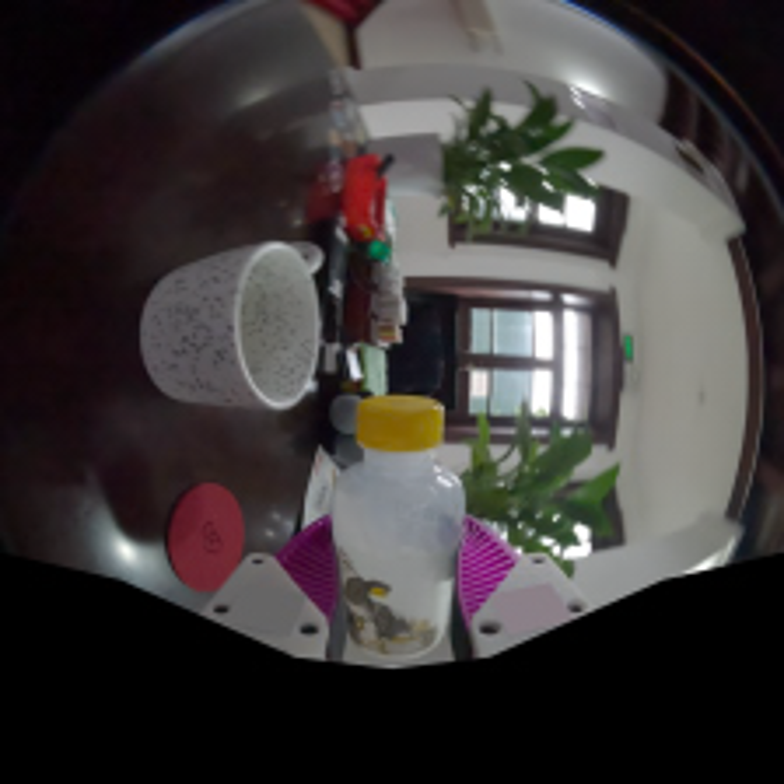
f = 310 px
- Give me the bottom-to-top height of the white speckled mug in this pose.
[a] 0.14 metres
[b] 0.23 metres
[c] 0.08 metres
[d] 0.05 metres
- c
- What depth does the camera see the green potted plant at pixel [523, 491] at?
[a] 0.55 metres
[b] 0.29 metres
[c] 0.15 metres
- a
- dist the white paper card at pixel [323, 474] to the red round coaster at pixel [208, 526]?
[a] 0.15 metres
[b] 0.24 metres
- b
